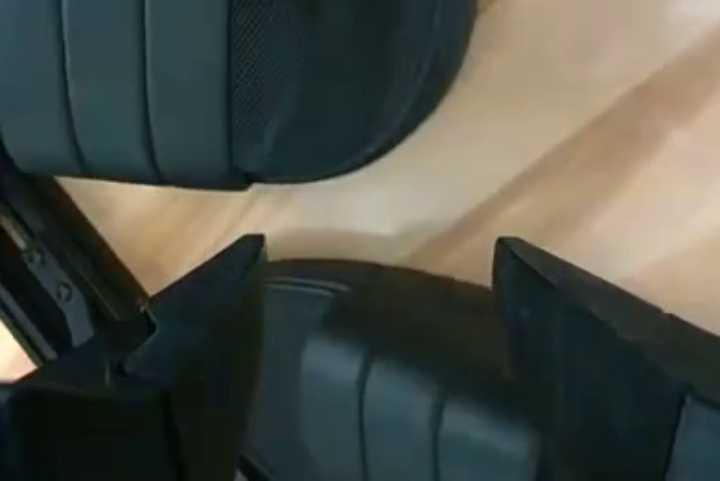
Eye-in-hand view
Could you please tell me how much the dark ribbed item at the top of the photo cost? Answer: I'm sorry, but the photo doesn't show what it cost.
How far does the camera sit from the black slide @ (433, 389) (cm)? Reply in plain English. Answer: About 15.8 cm from the camera.
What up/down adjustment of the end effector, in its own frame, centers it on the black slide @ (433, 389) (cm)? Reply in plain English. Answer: Roughly 5.7 cm down.
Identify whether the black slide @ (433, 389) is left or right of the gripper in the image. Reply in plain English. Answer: The black slide @ (433, 389)? right.
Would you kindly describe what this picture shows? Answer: Two dark, ribbed items that look like slide sandals are on a light brown surface with a wood-like pattern, one at the top and the other between the black gripper jaws at the bottom.
